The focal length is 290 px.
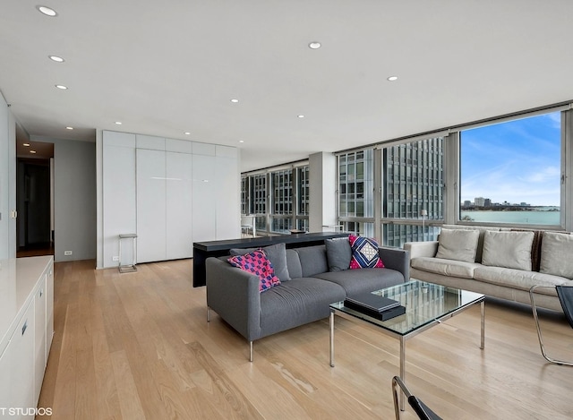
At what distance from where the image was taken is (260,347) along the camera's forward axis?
2432 millimetres

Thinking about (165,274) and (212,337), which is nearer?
(212,337)

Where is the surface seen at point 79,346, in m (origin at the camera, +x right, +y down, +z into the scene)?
(-1.76, 1.16, 2.44)

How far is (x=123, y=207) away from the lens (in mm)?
5465

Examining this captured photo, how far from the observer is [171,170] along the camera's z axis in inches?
235

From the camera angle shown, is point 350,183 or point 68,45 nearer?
point 68,45

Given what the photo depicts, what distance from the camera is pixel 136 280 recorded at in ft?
14.9

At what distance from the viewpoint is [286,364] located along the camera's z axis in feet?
7.09

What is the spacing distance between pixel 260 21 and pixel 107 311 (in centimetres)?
332

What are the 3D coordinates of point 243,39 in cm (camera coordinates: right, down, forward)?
(-37, -144, 242)

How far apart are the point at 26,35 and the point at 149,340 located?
9.02 ft

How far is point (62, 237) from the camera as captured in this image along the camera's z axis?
6.14 m

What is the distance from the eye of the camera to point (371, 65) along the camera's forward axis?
2848mm

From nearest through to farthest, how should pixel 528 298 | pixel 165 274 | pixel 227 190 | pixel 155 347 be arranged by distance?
1. pixel 155 347
2. pixel 528 298
3. pixel 165 274
4. pixel 227 190

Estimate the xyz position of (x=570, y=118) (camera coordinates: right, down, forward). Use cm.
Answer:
(381, -123, 384)

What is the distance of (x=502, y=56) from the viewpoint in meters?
2.65

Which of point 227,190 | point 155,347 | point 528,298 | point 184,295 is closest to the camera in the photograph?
point 155,347

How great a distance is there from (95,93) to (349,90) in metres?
3.15

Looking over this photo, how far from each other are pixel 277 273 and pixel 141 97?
2.86 metres

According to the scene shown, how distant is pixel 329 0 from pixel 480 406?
274 cm

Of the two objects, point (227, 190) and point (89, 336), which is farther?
point (227, 190)

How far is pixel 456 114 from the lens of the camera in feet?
14.2

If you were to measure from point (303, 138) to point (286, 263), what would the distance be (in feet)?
11.8
